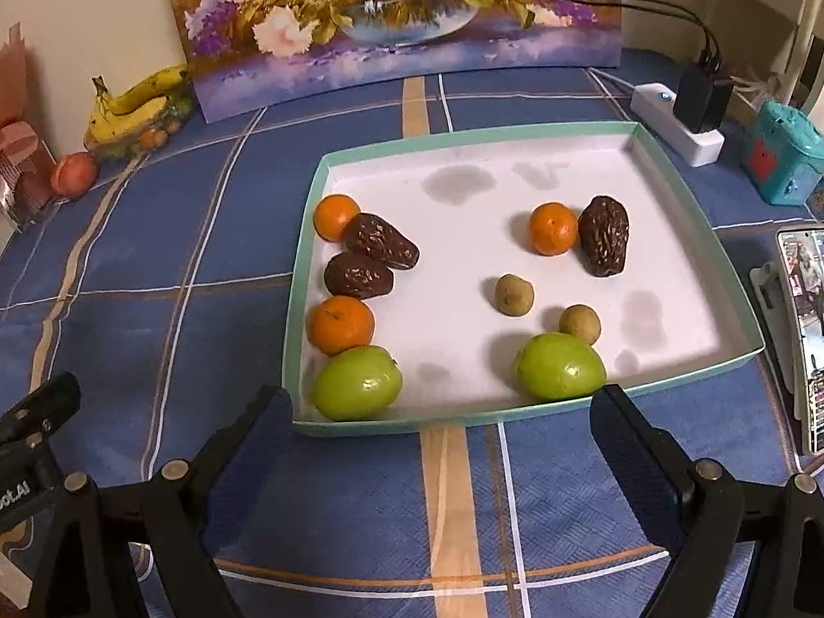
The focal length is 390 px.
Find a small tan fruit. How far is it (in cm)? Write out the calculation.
Position in the image: (512, 294)
Opposite edges: (514, 275), (514, 316)
Size in the image = 316 − 275 = 41 px
True size ≈ 2.5 cm
Distance from the camera = focal length × true size / size in the image = 390 × 2.5 / 41 = 23.8 cm
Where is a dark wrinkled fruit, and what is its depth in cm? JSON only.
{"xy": [604, 220], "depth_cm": 24.4}
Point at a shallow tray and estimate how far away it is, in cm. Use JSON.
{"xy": [463, 194], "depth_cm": 31.1}
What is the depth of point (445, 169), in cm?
32.9
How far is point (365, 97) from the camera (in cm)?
43.1
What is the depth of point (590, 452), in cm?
19.1
